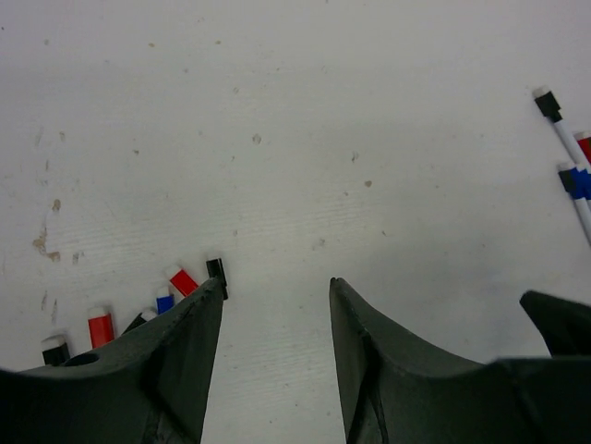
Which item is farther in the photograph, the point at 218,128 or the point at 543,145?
the point at 543,145

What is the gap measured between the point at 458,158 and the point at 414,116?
0.062 m

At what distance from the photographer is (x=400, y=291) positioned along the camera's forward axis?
32.7 centimetres

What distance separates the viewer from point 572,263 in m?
0.376

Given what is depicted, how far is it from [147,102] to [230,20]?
10.4 cm

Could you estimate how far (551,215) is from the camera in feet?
1.232

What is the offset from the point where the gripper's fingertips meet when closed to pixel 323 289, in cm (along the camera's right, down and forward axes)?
(2.7, 3.1, 16.2)

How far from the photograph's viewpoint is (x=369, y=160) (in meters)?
0.332

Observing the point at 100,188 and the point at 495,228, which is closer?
the point at 100,188

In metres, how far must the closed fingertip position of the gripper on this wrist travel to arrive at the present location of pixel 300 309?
0.163

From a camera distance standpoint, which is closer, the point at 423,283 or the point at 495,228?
the point at 423,283

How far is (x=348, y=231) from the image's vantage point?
0.321m

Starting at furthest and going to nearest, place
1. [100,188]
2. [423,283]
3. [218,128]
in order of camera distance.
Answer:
1. [423,283]
2. [218,128]
3. [100,188]

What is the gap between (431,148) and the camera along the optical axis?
34.9 centimetres

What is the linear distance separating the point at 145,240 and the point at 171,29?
0.587ft

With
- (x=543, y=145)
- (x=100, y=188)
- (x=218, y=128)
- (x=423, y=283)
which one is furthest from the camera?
(x=543, y=145)

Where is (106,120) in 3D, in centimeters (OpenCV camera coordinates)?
(-15.4, -8.2, 28.3)

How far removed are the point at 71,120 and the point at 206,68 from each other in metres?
0.114

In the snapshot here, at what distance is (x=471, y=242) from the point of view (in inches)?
13.76

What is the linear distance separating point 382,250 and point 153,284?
196mm

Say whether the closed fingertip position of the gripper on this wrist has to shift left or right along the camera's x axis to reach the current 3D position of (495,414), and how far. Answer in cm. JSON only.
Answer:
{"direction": "right", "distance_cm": 2.7}

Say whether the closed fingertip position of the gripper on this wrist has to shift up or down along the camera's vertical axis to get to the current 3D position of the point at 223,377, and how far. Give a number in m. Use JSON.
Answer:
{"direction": "down", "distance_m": 0.097}

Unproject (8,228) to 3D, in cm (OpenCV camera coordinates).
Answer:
(-21.4, 0.2, 26.0)

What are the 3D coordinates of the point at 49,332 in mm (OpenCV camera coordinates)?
(-184, 78, 259)

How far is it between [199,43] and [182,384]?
0.296 meters

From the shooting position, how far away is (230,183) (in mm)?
301

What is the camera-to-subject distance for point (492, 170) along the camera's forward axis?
0.364 m
